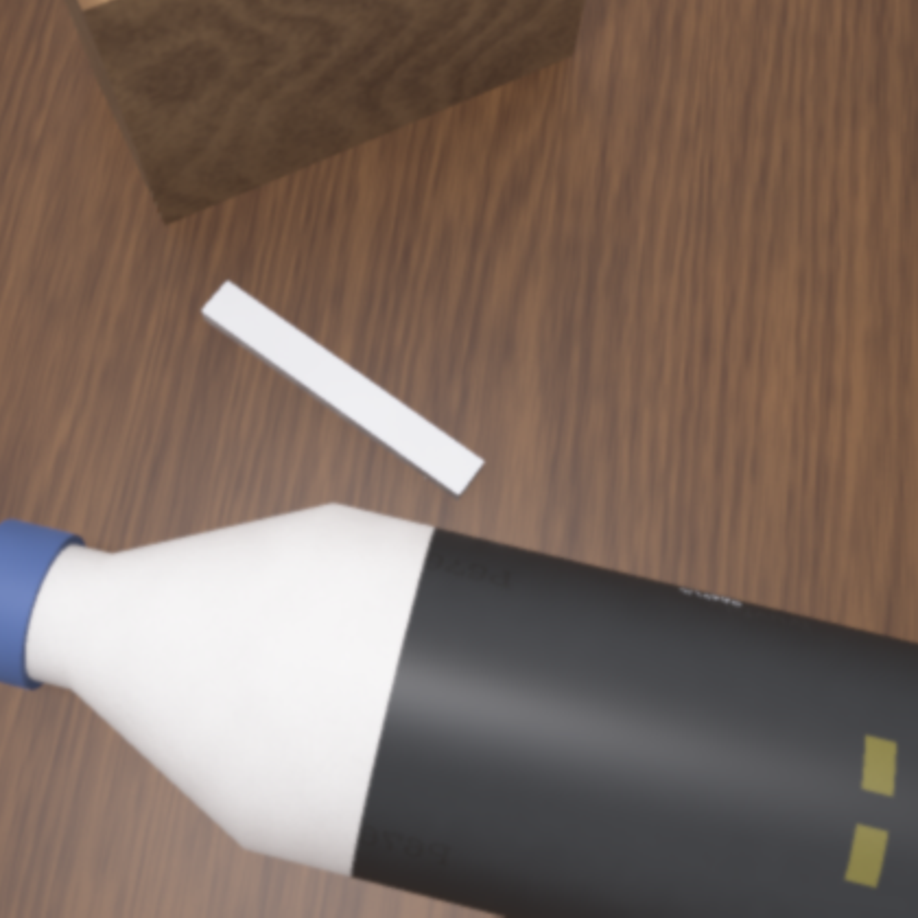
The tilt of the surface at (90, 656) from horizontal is 39°.
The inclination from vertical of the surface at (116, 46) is 0°.
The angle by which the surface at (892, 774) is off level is 6°.
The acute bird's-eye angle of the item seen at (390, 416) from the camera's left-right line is 36°.
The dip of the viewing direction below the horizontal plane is 73°.
